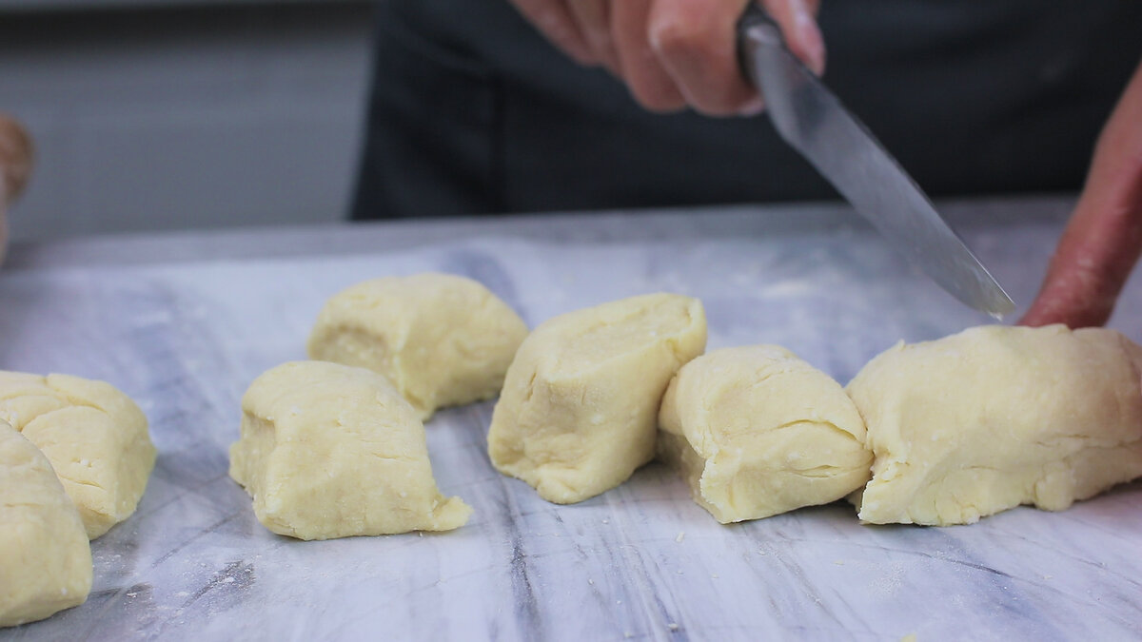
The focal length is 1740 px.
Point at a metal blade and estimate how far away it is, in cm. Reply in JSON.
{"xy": [862, 166], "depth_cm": 64.1}
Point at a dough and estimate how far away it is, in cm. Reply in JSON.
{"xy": [337, 455], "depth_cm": 55.6}
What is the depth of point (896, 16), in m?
0.832
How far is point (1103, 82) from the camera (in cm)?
84.8
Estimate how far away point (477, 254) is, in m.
0.773
